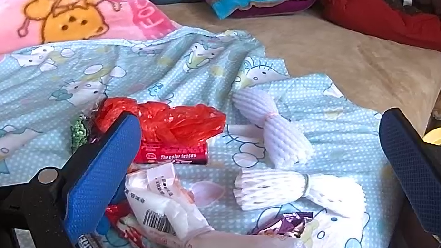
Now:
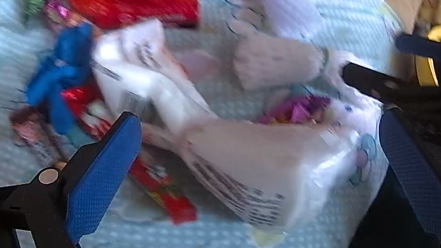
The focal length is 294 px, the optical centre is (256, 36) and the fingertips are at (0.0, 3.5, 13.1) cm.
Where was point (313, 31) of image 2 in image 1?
[306, 157]
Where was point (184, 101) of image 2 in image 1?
[188, 218]
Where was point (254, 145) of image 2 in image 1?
[230, 246]
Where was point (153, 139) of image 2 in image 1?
[168, 243]
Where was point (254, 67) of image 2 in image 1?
[247, 194]
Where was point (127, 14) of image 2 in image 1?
[152, 153]
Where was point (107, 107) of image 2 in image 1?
[135, 219]
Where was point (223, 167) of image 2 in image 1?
out of view
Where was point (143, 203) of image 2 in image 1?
out of view
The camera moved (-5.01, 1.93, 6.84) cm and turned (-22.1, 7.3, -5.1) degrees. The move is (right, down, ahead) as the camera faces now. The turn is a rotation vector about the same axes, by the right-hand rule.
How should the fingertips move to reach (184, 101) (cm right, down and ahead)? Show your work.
Same point in image 1: (188, 218)
Lens distortion: too large to triangulate
Depth by eye ≈ 16.0 cm
Right of the camera ≈ -4.1 cm
Down from the camera ≈ 3.7 cm
From the fingertips = (right, down, depth) − fingertips = (-4.1, 3.7, 16.0) − (0.0, 3.5, 13.1) = (-4.1, 0.2, 2.9) cm
Between the fingers? no
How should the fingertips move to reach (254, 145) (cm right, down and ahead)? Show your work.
Same point in image 1: (230, 246)
Lens distortion: too large to triangulate
Depth by eye ≈ 13.0 cm
Right of the camera ≈ -0.1 cm
Down from the camera ≈ 5.1 cm
From the fingertips = (right, down, depth) − fingertips = (-0.1, 5.1, 13.0) − (0.0, 3.5, 13.1) = (-0.1, 1.6, -0.1) cm
Between the fingers? maybe
